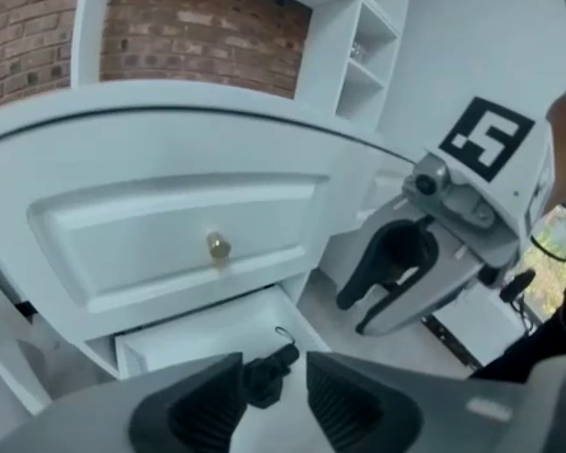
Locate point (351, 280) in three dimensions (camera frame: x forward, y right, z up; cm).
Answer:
(16.0, 6.1, -4.6)

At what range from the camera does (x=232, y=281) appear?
235 mm

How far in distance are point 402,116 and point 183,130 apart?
49.77 inches

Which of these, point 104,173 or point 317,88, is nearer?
point 104,173

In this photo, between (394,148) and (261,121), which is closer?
(261,121)

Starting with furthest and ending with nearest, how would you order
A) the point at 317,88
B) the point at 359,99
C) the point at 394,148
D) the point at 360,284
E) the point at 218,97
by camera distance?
the point at 359,99, the point at 317,88, the point at 394,148, the point at 360,284, the point at 218,97

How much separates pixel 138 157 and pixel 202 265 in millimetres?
131

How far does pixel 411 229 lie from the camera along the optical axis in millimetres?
161

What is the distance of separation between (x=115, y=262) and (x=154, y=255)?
3.9 cm

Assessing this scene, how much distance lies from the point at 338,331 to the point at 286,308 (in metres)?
0.49

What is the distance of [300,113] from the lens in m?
0.18

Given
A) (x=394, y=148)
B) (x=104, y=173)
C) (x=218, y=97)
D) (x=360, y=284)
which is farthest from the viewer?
(x=394, y=148)

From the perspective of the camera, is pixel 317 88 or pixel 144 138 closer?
pixel 144 138

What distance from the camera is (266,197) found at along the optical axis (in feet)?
0.69

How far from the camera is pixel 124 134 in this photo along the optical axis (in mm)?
105

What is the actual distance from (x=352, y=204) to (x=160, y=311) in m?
0.32

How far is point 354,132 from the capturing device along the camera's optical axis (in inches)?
9.26

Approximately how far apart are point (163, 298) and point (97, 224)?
0.11m

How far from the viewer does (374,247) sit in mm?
173

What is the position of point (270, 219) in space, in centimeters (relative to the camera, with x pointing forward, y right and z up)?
(23.0, -1.5, 0.9)

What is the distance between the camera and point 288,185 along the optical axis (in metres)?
0.23

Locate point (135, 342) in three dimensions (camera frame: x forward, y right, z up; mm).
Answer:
(257, -279, -212)

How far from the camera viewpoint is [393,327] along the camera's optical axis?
0.12 metres
